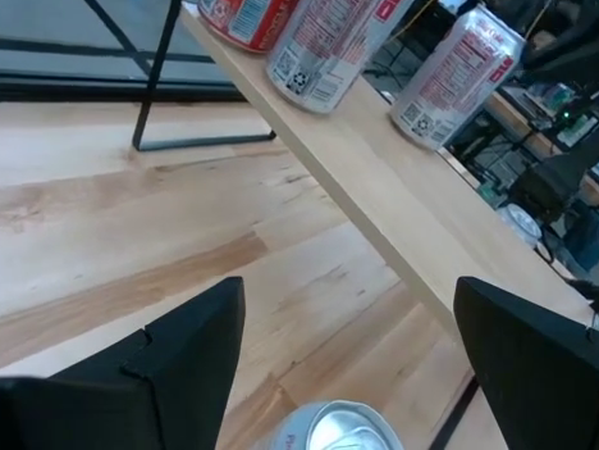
**In a camera frame with z pointing forward, is the z-offset from the red can at (247, 13) to the neighbour can at (338, 425) positive or negative?**
negative

**From the camera's view, would pushing the red can at (247, 13) on its left side make it slide toward the neighbour can at (338, 425)?**
yes

**Would moving the gripper right in the camera's view bring it closer to the red can at (247, 13)?**
no

**If a depth image from this camera shows near things brighter, would the neighbour can at (338, 425) appear darker than the red can at (247, 13)?**
no

